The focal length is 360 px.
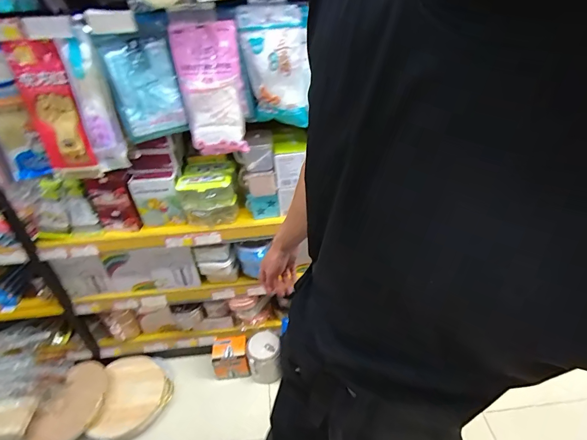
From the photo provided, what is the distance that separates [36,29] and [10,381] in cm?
124.4

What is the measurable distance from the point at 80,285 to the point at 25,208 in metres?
0.338

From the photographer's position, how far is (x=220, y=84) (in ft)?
3.073

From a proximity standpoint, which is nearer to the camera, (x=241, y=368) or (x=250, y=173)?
(x=250, y=173)

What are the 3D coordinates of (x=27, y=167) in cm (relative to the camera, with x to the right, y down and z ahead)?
(-75.0, -14.9, 101.2)

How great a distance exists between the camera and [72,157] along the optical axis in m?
0.954

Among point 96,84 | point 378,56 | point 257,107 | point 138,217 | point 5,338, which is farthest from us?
point 5,338

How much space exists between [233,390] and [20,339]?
818 mm

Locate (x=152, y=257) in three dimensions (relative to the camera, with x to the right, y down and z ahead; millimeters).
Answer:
(-488, 129, 1243)

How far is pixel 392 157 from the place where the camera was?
0.270m

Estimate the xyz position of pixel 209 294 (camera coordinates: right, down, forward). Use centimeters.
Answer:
(-31.4, 27.8, 134.4)

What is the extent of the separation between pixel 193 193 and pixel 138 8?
521mm

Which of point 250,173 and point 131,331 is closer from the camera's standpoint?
point 250,173

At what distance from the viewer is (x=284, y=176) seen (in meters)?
1.115

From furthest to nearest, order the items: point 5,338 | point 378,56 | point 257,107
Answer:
1. point 5,338
2. point 257,107
3. point 378,56

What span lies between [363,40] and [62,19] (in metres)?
0.940

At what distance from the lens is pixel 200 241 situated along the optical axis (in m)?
1.186

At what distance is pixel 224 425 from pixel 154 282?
2.008 feet

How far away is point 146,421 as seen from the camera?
131.2cm

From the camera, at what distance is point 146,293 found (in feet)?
4.295

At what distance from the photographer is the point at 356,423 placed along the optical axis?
0.481 m

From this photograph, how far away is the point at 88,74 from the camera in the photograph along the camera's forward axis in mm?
865

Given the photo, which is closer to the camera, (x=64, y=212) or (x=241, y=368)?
(x=64, y=212)
